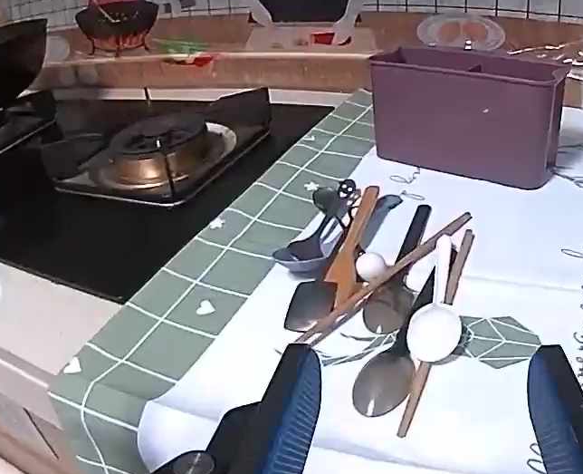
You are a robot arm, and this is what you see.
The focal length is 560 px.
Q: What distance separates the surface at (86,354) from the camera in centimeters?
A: 37
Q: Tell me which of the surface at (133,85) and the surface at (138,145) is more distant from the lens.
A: surface at (133,85)
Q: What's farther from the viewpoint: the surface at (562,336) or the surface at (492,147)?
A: surface at (492,147)
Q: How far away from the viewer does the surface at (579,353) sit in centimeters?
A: 31
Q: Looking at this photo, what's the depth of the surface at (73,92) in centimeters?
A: 102
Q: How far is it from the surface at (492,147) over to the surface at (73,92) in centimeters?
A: 85
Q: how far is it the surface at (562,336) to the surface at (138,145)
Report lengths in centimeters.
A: 49
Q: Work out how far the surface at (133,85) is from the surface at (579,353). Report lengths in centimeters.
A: 88
